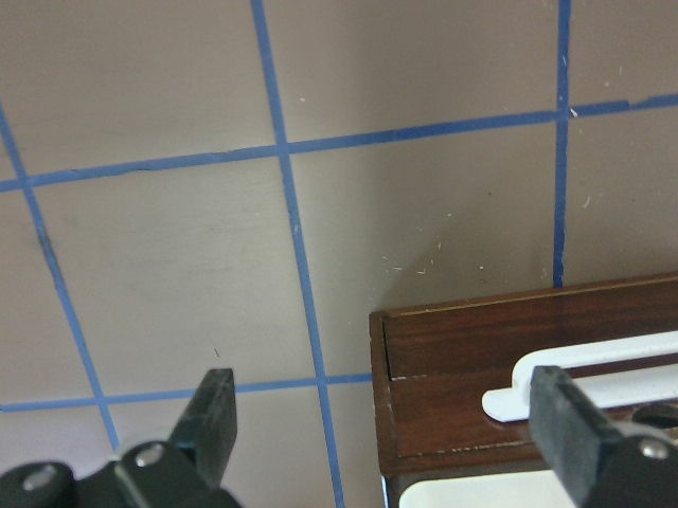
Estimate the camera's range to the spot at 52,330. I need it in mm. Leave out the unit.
499
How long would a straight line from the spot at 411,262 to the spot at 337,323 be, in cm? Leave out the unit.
9.5
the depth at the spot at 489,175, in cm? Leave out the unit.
43.6
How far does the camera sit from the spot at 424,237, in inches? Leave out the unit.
18.0
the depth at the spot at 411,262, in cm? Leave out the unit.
46.6
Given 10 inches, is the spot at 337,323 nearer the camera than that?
Nope
